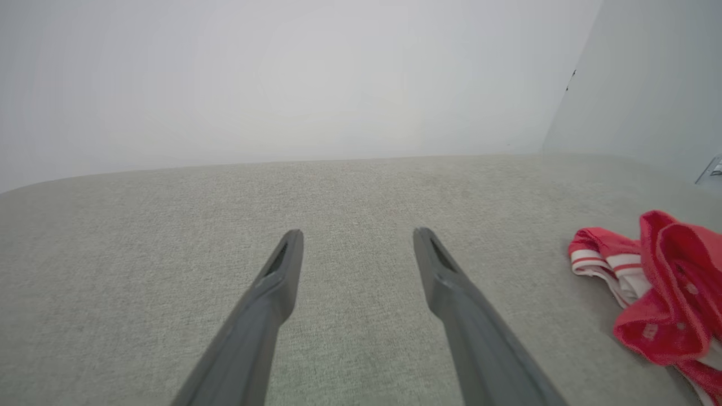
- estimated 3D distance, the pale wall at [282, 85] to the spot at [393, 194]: 311 mm
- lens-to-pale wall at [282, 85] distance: 486 mm
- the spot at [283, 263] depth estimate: 83 mm
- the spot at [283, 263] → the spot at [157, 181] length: 327 mm
